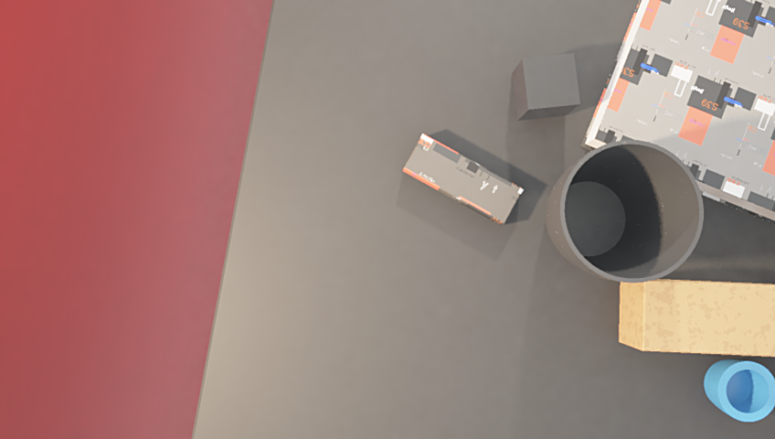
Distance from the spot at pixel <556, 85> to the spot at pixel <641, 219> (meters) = 0.09 m
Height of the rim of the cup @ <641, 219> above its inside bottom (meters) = 0.07 m
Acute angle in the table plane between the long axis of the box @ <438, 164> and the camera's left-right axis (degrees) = 29°
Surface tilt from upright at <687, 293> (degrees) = 90°
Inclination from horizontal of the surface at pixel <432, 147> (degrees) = 0°
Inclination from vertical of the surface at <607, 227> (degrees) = 90°
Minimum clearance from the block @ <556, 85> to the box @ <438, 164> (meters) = 0.04 m
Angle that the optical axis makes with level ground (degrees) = 87°
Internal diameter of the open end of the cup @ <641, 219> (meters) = 0.07 m
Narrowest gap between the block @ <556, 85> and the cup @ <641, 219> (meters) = 0.03 m
